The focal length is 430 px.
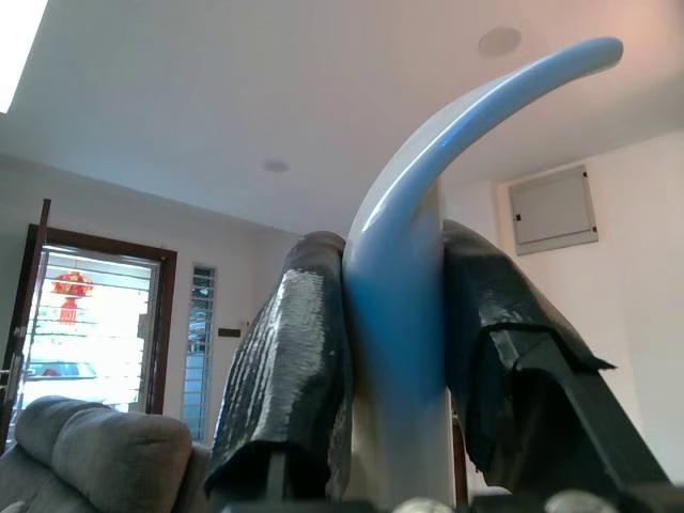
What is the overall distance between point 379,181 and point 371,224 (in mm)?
10

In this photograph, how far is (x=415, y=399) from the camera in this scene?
78mm

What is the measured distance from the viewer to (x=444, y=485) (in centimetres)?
8.5

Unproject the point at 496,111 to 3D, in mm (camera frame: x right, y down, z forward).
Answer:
(24, -22, 67)

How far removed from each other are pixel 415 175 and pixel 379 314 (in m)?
0.02

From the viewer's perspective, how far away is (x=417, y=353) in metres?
0.07

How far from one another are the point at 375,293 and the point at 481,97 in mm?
35

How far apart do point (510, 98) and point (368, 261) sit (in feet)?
0.11

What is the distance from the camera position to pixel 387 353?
0.07 meters

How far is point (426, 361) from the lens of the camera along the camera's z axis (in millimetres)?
76

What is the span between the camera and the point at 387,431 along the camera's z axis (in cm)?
8.0

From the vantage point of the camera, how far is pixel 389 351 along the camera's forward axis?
0.07 meters

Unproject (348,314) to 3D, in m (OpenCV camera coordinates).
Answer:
(0.001, 0.011, 0.075)

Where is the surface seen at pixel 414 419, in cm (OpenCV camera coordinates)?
(1.3, 3.1, 7.9)

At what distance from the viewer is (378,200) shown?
7.3cm

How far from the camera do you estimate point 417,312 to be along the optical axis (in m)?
0.07

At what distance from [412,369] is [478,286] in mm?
20

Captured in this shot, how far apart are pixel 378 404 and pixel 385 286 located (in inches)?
0.90
